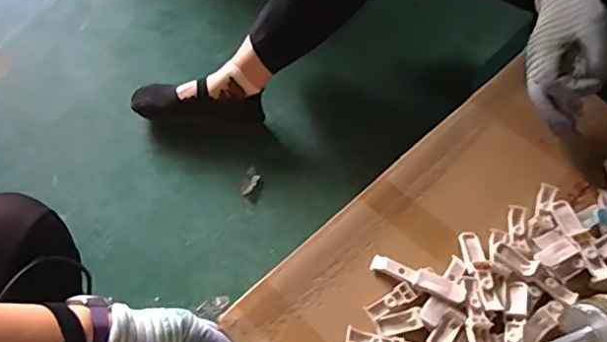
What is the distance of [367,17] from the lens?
3.991ft

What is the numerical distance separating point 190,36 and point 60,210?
47.1 centimetres

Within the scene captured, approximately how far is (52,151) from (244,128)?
37.2 cm

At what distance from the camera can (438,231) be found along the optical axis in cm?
68.0

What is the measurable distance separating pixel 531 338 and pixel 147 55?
0.88m

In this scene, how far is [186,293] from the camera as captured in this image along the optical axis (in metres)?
0.92

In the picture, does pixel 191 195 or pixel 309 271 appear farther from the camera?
pixel 191 195

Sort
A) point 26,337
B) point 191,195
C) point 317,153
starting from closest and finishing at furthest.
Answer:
point 26,337 → point 191,195 → point 317,153

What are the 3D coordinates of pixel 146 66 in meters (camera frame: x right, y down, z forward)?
(-0.333, -0.219, 1.138)

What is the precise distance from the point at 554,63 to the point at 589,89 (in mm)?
48

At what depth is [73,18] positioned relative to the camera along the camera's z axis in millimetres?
1165

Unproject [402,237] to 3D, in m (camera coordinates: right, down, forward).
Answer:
(0.112, 0.079, 0.665)

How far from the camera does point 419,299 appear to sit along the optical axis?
620 mm

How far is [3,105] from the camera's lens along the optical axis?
102.5 centimetres

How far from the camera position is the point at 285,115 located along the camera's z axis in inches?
44.00

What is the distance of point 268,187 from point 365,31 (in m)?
0.41

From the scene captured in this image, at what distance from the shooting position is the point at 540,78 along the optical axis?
71.5cm

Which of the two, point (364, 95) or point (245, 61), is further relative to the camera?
point (364, 95)

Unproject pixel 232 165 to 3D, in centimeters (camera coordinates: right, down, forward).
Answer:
(-14.0, -1.1, 104.8)

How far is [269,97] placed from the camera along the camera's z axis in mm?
1116

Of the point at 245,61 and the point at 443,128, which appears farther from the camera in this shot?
the point at 245,61

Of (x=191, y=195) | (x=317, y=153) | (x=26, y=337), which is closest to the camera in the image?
(x=26, y=337)

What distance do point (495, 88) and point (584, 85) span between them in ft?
0.38
